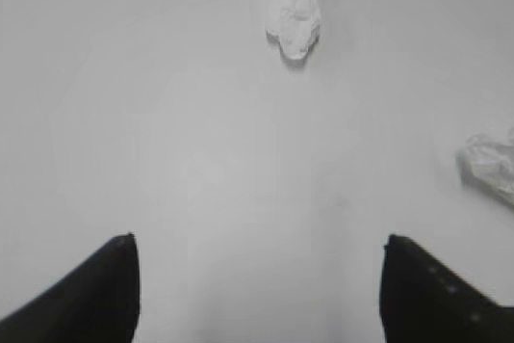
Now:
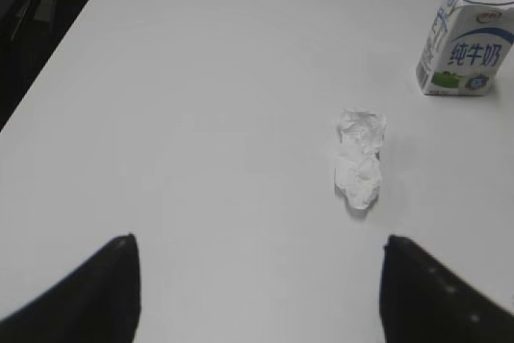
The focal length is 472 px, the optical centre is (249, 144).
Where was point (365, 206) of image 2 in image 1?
[303, 54]
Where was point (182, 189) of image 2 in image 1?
[78, 61]
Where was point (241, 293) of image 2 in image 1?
[169, 178]
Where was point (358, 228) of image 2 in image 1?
[297, 81]
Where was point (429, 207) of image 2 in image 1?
[378, 42]
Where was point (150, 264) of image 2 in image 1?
[57, 161]
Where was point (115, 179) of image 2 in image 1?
out of view
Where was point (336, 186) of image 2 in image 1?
[267, 33]
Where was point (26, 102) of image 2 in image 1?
out of view
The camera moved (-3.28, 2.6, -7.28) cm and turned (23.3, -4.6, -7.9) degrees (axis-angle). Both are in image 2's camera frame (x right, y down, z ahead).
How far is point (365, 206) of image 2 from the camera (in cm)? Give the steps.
In image 1: (303, 54)
Lens distortion: small
With the camera's turn undone = (303, 54) rotated by (-23.3, 4.6, 7.9) degrees = (342, 260)
Parallax in y = 260 - 206 = 54 px
Pixels from centre = 260 - 144 = 116 px
Depth = (focal length × move down - pixels from centre × move ahead) / parallax = (472 × 2.6 - 116 × (-7.28)) / 54 = (1227.2 - (-844.48)) / 54 = 2071.68 / 54 = 38.4 cm
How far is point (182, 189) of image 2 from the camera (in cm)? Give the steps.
In image 1: (78, 61)
Lens distortion: small
With the camera's turn undone = (78, 61) rotated by (-23.3, 4.6, 7.9) degrees = (119, 235)
Parallax in x = 119 - 182 = -63 px
Pixels from centre = 119 - 249 = -130 px
Depth = (focal length × move right - pixels from centre × move ahead) / parallax = (472 × (-3.28) - (-130) × (-7.28)) / (-63) = (-1548.16 - 946.4) / (-63) = -2494.56 / (-63) = 39.6 cm
